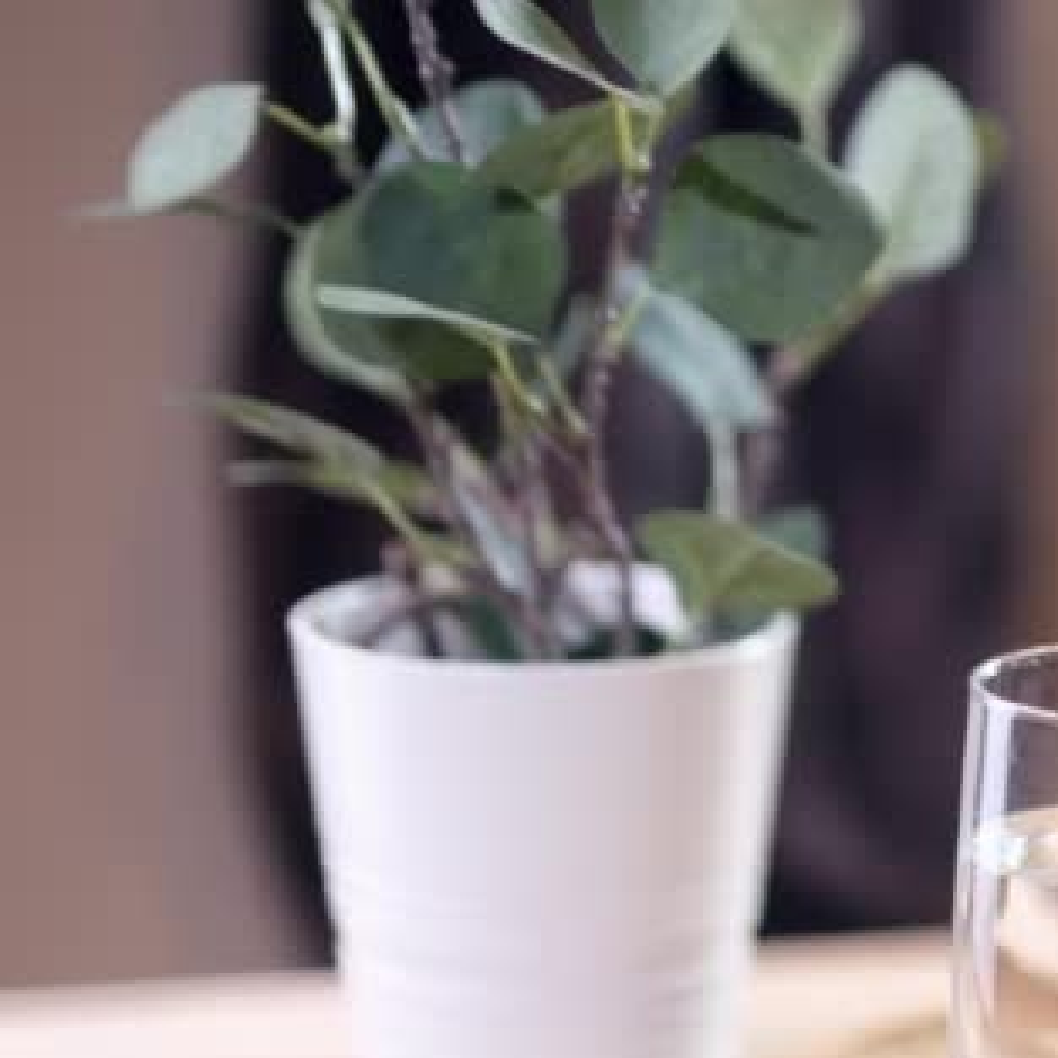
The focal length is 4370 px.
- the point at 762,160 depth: 962 millimetres
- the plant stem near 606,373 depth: 1006 millimetres
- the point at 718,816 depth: 1045 millimetres
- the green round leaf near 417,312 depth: 943 millimetres
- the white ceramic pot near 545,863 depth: 1020 millimetres
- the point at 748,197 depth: 969 millimetres
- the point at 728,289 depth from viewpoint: 975 millimetres
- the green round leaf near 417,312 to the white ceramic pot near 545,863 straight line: 147 millimetres
